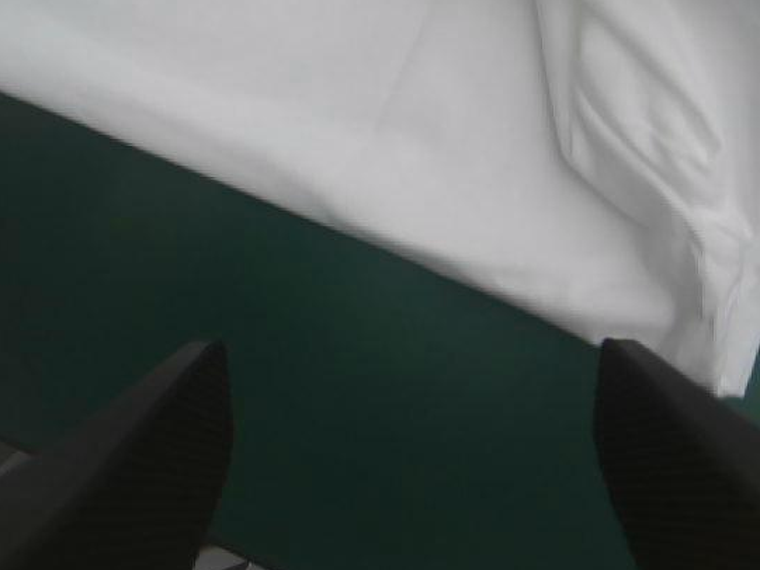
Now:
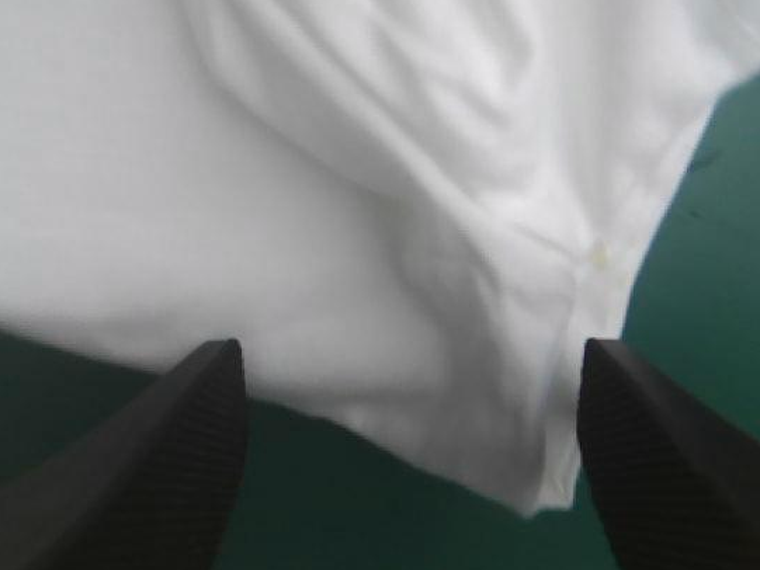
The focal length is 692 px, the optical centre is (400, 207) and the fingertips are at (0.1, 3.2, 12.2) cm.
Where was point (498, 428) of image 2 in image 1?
[700, 330]
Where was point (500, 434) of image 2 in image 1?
[701, 334]
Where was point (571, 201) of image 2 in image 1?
[743, 216]
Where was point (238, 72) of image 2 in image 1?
[582, 158]
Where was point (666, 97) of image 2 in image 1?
out of view
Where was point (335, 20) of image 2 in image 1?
[634, 134]
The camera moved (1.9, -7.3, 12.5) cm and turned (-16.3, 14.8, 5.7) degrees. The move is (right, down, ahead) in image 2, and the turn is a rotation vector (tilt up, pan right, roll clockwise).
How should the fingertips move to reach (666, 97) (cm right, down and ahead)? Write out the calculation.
Match in image 1: out of view, so can't triangulate
Estimated depth ≈ 12.6 cm
Right of the camera = (x − centre x) × depth ÷ focal length = (666 − 400) × 12.6 ÷ 692 = 4.8 cm
Down from the camera = (y − centre y) × depth ÷ focal length = (97 − 207) × 12.6 ÷ 692 = -2.0 cm
Offset = (right, down, depth) − fingertips = (4.8, -2.0, 12.6) − (0.1, 3.2, 12.2) = (4.7, -5.2, 0.4) cm
Between the fingers? no
